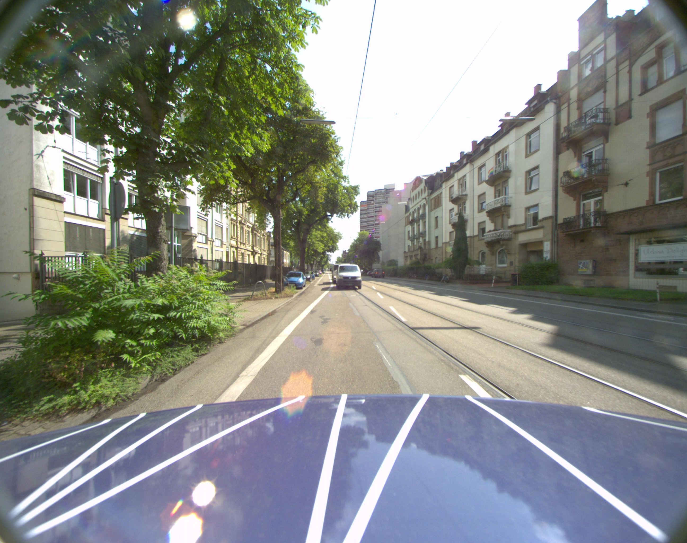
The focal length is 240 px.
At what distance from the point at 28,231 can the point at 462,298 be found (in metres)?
21.1

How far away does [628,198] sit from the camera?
50.3 ft

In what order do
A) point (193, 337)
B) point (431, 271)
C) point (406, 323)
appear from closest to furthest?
point (193, 337)
point (406, 323)
point (431, 271)

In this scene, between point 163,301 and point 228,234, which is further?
point 228,234

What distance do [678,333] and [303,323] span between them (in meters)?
10.1

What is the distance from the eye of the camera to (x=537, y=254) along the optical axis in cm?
2392

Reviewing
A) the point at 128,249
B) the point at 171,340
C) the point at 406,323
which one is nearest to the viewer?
the point at 171,340

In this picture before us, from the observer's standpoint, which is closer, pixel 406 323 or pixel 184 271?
pixel 184 271

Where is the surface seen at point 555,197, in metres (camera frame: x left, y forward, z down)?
(-17.63, 20.17, -6.36)

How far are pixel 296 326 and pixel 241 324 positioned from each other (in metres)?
1.84

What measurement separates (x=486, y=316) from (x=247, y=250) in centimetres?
3676

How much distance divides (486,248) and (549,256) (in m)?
8.90

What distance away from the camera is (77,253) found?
12468 millimetres

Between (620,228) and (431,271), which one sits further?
(431,271)

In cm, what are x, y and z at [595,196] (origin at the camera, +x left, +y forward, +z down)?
(-2067, 1988, -637)

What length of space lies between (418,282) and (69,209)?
95.1 ft

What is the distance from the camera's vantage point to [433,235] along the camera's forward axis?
1733 inches

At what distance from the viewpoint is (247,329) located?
283 inches

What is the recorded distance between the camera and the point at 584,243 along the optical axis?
59.0 feet

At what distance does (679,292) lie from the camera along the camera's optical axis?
13.1 m

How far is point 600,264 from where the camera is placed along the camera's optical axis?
666 inches

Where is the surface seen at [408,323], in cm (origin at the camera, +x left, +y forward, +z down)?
(-190, 717, 147)

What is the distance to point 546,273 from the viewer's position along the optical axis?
1946cm
